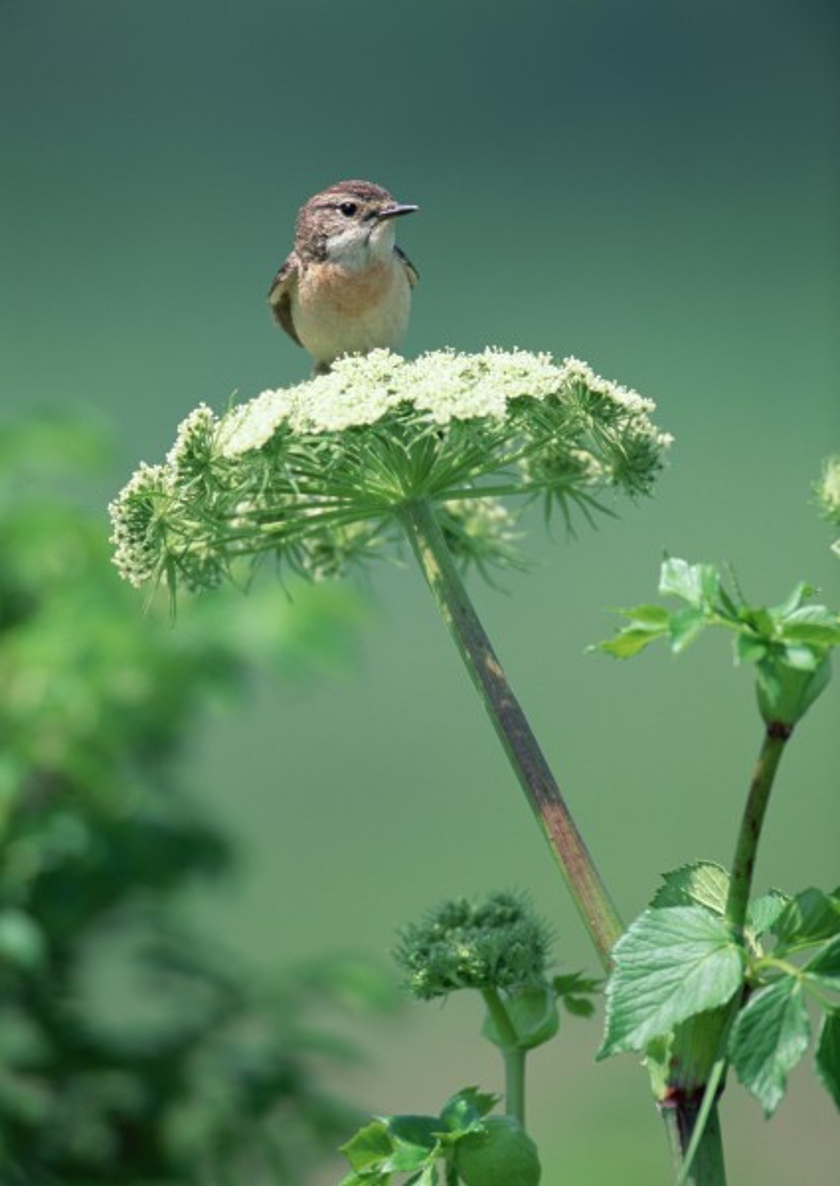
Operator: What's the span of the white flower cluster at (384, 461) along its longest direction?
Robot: 22.3 centimeters
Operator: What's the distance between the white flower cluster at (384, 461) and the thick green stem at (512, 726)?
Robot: 12.1 centimeters
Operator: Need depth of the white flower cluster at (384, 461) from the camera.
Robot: 90.3 centimeters
